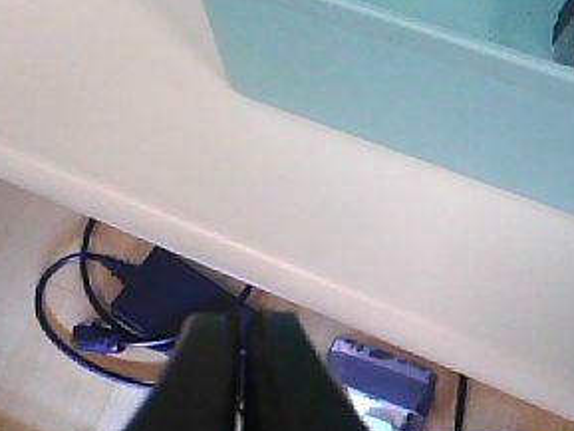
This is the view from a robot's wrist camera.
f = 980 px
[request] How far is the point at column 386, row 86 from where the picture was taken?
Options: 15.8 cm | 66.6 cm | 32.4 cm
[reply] 32.4 cm
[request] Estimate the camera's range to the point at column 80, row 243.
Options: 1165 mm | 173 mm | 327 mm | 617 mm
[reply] 1165 mm
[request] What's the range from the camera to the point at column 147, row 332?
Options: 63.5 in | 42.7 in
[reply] 42.7 in
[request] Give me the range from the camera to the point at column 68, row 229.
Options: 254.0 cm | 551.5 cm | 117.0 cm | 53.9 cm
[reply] 117.0 cm
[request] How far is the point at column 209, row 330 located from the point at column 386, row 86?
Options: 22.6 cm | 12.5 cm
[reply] 22.6 cm
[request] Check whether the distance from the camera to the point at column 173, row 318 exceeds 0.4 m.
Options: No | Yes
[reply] Yes
